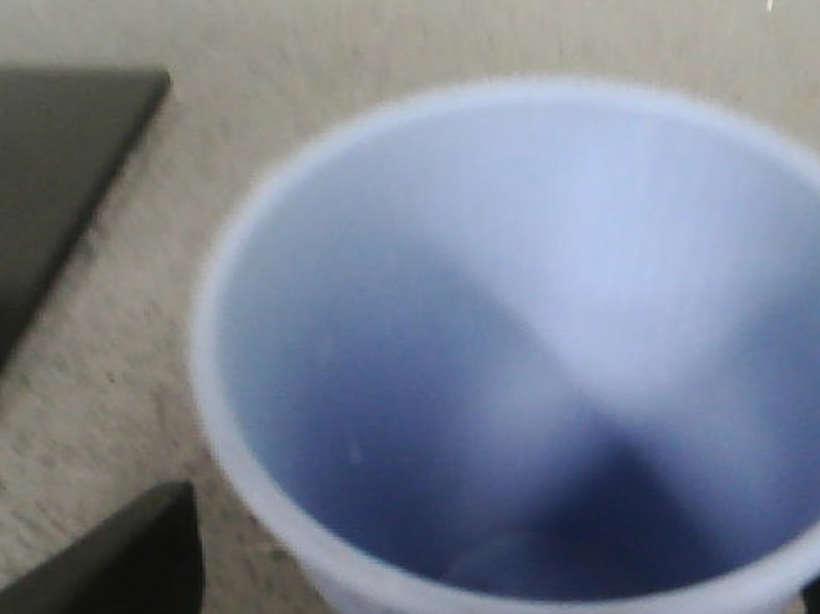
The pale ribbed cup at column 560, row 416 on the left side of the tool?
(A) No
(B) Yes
(A) No

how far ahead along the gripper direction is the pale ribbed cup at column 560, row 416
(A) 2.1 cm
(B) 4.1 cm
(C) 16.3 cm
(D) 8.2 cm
(B) 4.1 cm

